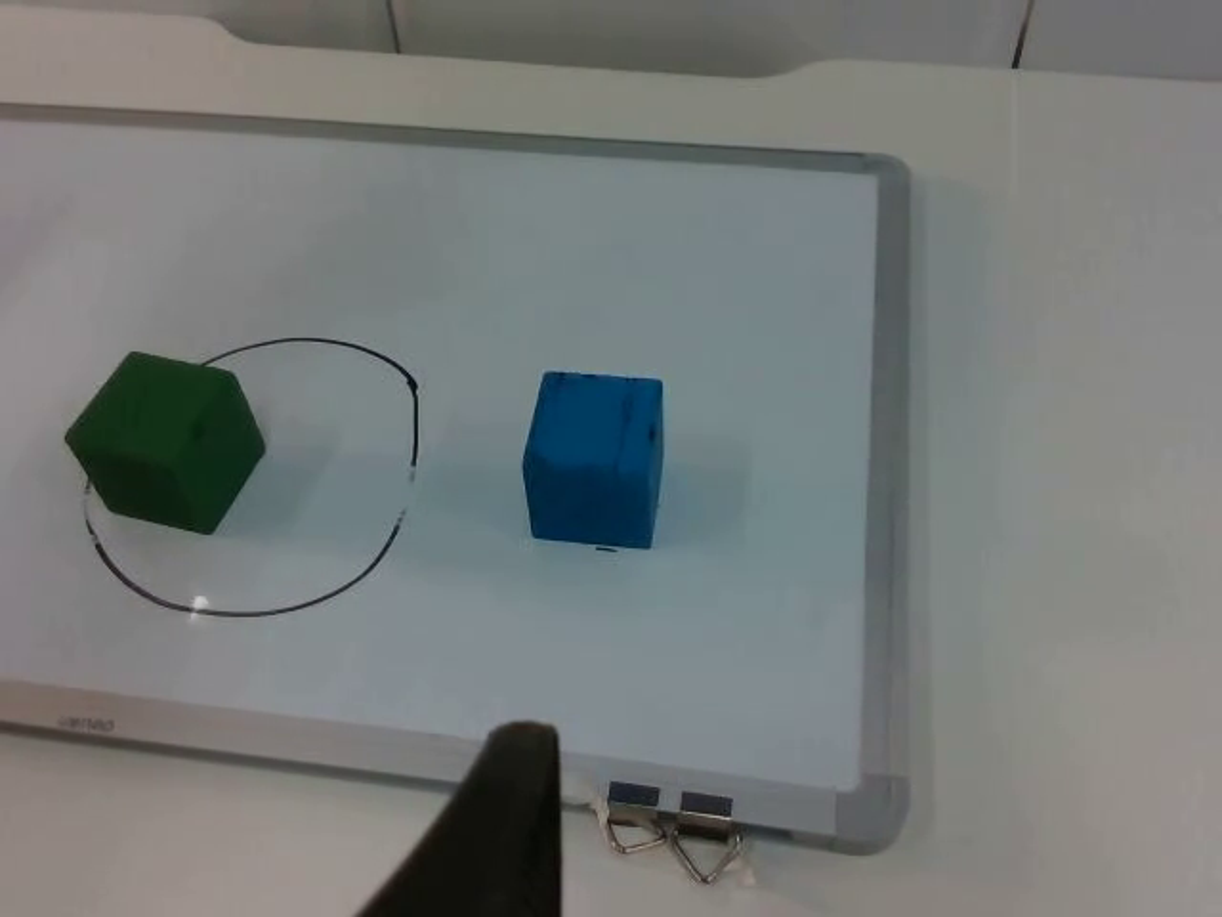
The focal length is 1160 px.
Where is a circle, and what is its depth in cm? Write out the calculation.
Location: (312, 524)
Edges: (156, 602), (391, 359)
Apparent size = sqrt((391 - 156)^2 + (602 - 359)^2) = 338 px
True size ≈ 15.5 cm
Distance from the camera = focal length * true size / apparent size = 1160 * 15.5 / 338 = 53.2 cm
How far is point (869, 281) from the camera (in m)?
0.572
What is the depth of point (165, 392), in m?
0.468
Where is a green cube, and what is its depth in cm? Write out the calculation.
Location: (167, 444)
Edges: (121, 512), (214, 368)
Apparent size = sqrt((214 - 121)^2 + (512 - 368)^2) = 171 px
True size ≈ 7.1 cm
Distance from the camera = focal length * true size / apparent size = 1160 * 7.1 / 171 = 48.2 cm
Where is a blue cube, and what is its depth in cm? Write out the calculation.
Location: (592, 463)
Edges: (587, 542), (599, 377)
Apparent size = sqrt((599 - 587)^2 + (542 - 377)^2) = 165 px
True size ≈ 6.7 cm
Distance from the camera = focal length * true size / apparent size = 1160 * 6.7 / 165 = 47.1 cm
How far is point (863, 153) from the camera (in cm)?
63.9
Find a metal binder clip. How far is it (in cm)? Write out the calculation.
Location: (701, 816)
Edges: (671, 838), (741, 838)
Apparent size = 741 - 671 = 70 px
True size ≈ 2.4 cm
Distance from the camera = focal length * true size / apparent size = 1160 * 2.4 / 70 = 39.8 cm
